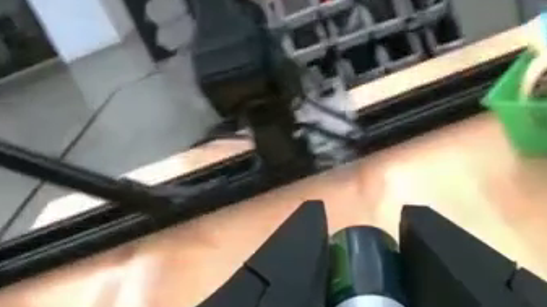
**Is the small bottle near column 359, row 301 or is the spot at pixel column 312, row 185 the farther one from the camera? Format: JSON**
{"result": "spot at pixel column 312, row 185"}

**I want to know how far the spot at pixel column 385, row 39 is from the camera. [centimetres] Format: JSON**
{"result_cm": 208.3}

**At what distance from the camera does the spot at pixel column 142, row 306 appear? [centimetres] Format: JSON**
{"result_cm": 45.8}

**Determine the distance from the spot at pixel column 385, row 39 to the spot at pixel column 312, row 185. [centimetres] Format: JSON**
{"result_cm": 169.3}

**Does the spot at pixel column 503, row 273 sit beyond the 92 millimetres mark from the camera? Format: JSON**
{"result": false}

